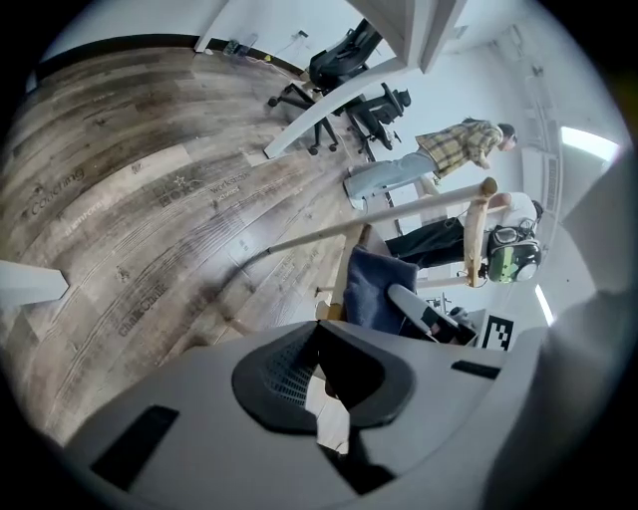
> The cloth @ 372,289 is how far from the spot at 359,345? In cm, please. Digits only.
14.8
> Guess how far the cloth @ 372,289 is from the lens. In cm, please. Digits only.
20.7
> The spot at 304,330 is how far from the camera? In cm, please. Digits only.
9.2
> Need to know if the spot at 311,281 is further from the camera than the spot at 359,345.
yep
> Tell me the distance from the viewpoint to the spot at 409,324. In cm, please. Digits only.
18.1
